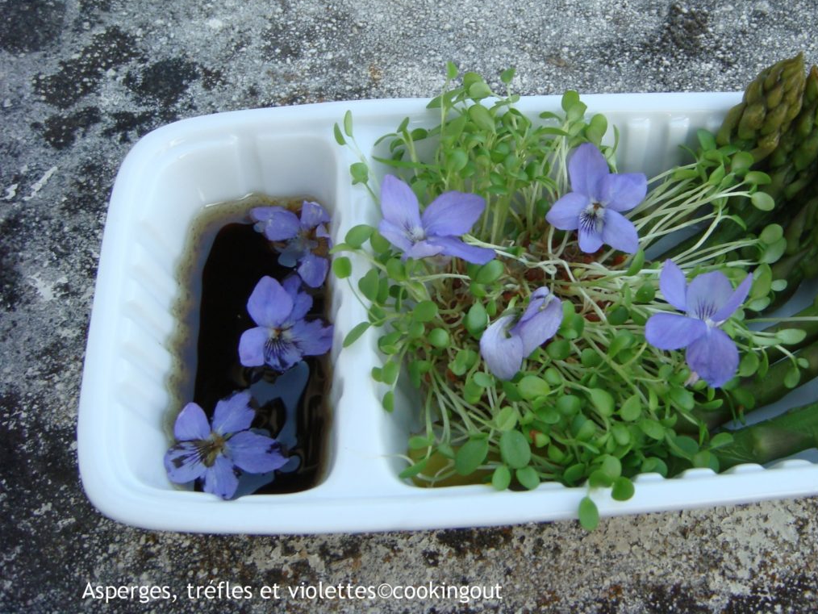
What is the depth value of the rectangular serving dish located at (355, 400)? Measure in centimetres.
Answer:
Looks like 23 centimetres.
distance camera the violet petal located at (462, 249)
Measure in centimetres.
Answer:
Maybe 22 centimetres.
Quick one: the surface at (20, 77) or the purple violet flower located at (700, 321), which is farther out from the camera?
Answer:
The surface at (20, 77) is the more distant one.
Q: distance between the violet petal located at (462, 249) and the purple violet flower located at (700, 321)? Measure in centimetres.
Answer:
It comes to 4 centimetres.
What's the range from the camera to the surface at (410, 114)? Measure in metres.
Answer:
0.25 metres from the camera.
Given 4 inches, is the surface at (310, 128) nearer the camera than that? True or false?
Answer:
False.
